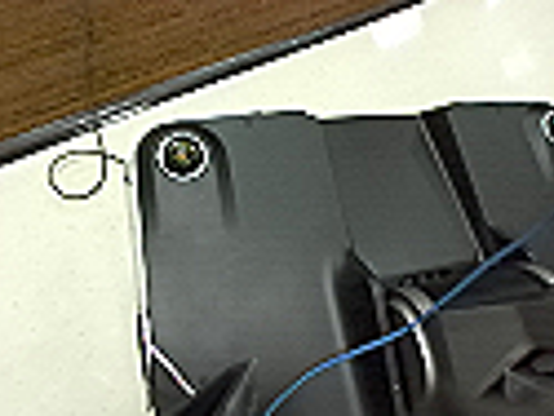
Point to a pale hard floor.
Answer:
(33, 289)

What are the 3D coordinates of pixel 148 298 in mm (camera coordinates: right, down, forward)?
(-126, 90, 411)

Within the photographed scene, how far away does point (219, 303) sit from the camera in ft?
1.36

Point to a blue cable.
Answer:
(445,298)

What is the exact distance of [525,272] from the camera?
1.300 feet

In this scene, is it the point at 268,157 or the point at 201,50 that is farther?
the point at 201,50

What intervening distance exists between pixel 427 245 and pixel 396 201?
70mm

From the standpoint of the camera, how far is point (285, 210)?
454 millimetres

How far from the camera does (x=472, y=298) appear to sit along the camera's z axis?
13.76 inches

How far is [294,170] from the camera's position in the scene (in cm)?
47.1

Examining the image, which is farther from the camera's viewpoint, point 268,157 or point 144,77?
point 144,77

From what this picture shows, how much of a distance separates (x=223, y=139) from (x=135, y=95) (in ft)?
1.30

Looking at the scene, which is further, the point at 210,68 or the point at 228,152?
the point at 210,68

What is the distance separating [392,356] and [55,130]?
68.4 cm

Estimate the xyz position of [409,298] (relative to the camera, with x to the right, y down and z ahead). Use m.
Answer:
(0.126, 0.086, 0.370)

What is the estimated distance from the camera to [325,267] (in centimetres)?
43.7

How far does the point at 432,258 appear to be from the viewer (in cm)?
50.1

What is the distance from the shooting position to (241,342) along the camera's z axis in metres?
0.41

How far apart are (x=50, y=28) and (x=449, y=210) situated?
76.5 centimetres
